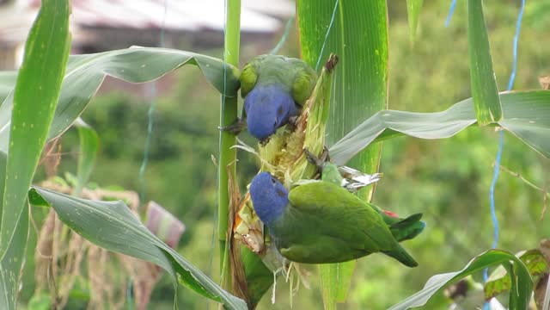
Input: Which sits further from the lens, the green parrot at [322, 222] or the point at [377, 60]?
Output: the point at [377, 60]
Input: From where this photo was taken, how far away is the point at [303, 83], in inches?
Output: 74.4 in
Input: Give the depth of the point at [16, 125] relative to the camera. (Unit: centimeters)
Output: 134.9 cm
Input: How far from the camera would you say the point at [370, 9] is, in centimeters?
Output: 194.4 cm
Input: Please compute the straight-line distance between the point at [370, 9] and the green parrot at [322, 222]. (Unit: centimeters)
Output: 41.4 cm
